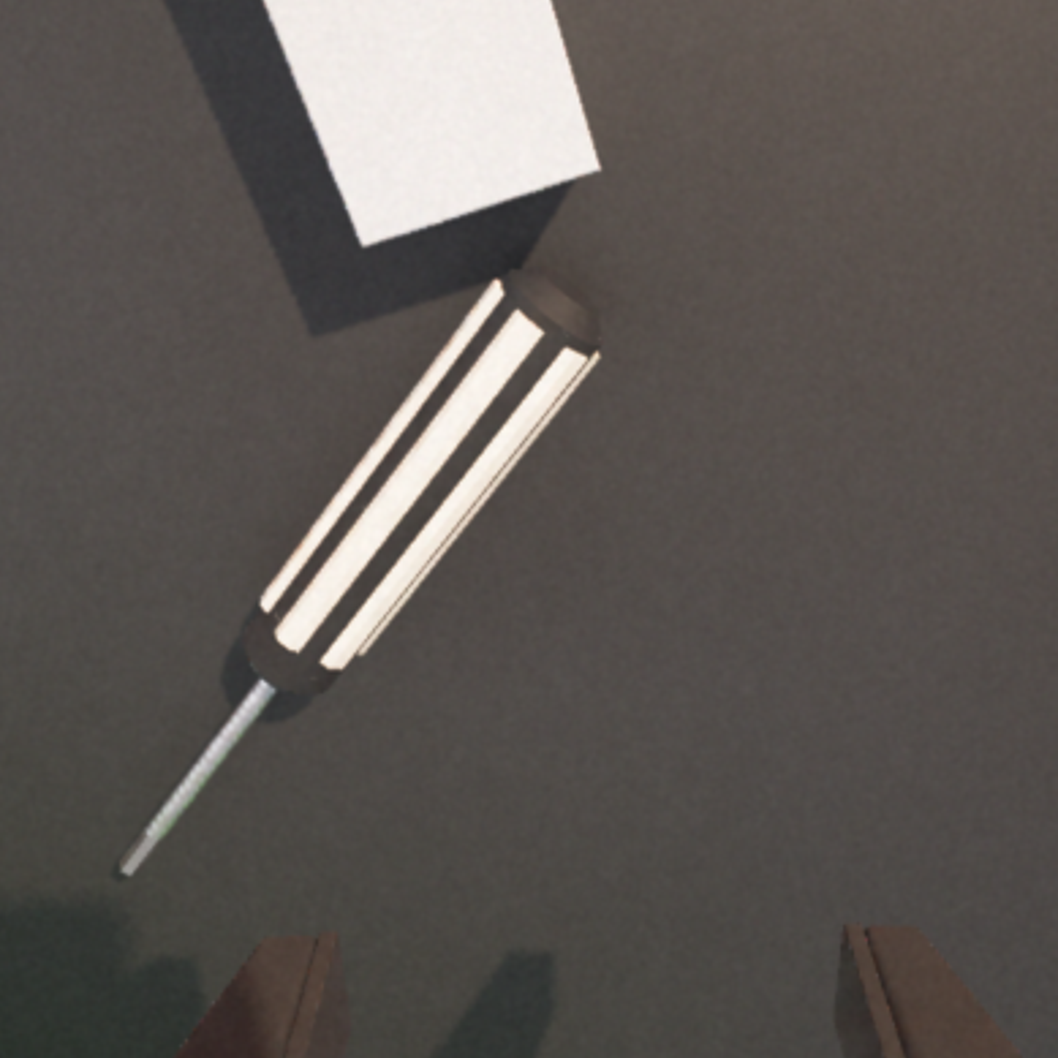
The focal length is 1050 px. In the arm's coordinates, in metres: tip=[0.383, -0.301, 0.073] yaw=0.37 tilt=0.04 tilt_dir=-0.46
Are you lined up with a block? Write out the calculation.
Block: pixel (409, 20)
Where the gripper would land: (575, 655)
Gap right in the picture ≈ -0.017 m
Gap up in the picture ≈ 0.097 m
Picture right, in the arm's axes = (cos(yaw), sin(yaw)) = (cos(0.37), sin(0.37)) = (0.932, 0.362)
Picture up, in the arm's axes = (-sin(yaw), cos(yaw)) = (-0.362, 0.932)
Move = gap right × picture right + gap up × picture up = -0.017 × (0.932, 0.362) + 0.097 × (-0.362, 0.932) = (-0.051, 0.084) m
New position = tip + move = (0.383, -0.301) + (-0.051, 0.084) = (0.332, -0.217) m
Distance to move = √((-0.051)² + 0.084²) = 0.098 m
Lined up (within 0.02 m)? 0.098 ≥ 0.02, so no
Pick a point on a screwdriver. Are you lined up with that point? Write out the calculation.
Screwdriver: pixel (406, 501)
Where the gripper would land: (575, 655)
Gap right in the picture ≈ -0.023 m
Gap up in the picture ≈ 0.038 m
Picture right, in the arm's axes = (cos(yaw), sin(yaw)) = (cos(0.37), sin(0.37)) = (0.932, 0.362)
Picture up, in the arm's axes = (-sin(yaw), cos(yaw)) = (-0.362, 0.932)
Move = gap right × picture right + gap up × picture up = -0.023 × (0.932, 0.362) + 0.038 × (-0.362, 0.932) = (-0.035, 0.027) m
New position = tip + move = (0.383, -0.301) + (-0.035, 0.027) = (0.348, -0.274) m
Distance to move = √((-0.035)² + 0.027²) = 0.044 m
Lined up (within 0.02 m)? 0.044 ≥ 0.02, so no
